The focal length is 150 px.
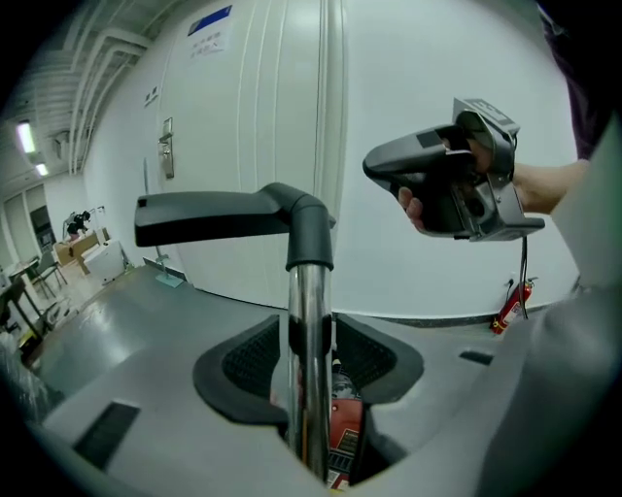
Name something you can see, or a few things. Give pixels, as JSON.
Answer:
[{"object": "chrome wand", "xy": [309, 321]}]

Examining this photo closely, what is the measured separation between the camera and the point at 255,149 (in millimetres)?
499

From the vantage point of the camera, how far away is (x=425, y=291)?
663mm

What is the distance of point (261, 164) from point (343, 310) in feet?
2.76

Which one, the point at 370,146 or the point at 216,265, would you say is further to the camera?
the point at 216,265

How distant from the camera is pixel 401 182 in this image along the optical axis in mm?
141

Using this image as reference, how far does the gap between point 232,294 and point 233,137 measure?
90.5cm

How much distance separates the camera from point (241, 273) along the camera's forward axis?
31.10 inches

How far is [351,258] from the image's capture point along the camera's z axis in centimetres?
64.8

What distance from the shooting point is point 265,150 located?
497 millimetres

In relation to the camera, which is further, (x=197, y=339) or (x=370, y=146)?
(x=197, y=339)

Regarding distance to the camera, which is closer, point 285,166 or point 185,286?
point 285,166

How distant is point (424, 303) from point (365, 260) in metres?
0.49

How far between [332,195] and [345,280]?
0.41 m

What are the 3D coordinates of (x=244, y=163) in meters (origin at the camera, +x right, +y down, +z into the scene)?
(-0.277, -0.345, 0.527)

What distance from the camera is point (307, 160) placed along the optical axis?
497 millimetres

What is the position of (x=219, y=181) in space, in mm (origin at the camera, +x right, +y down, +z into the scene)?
(-421, -301, 571)

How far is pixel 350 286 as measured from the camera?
0.72 meters
